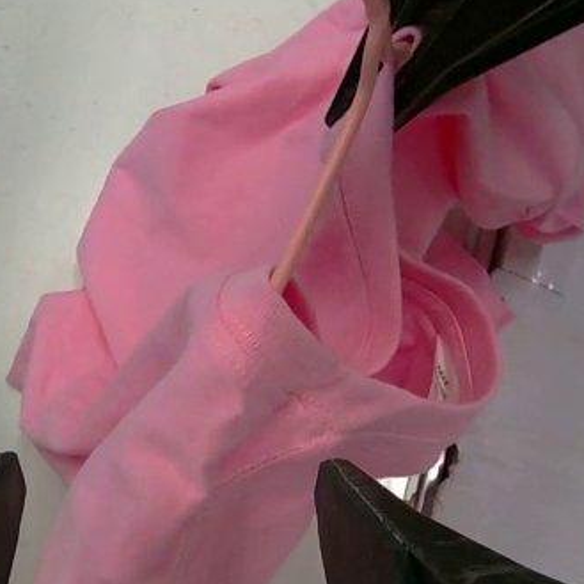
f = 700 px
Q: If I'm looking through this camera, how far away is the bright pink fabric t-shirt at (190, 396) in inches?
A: 7.2
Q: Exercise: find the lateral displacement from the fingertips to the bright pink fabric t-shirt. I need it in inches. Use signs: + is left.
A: -0.2
